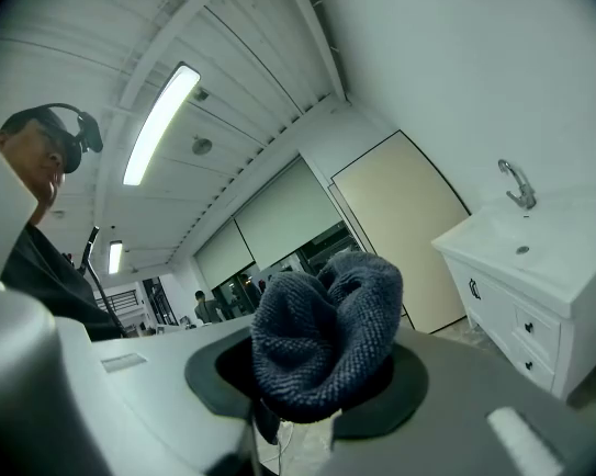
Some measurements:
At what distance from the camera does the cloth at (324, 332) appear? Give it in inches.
2.9 inches.
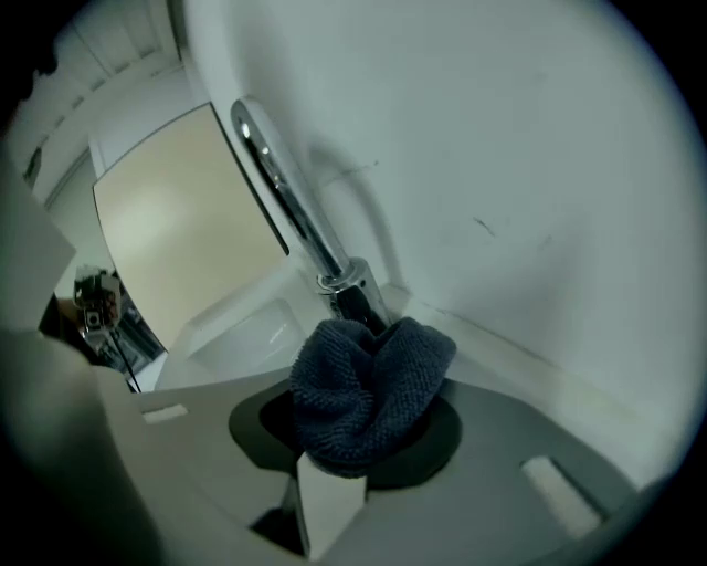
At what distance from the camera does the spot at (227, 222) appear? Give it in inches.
27.3 inches.
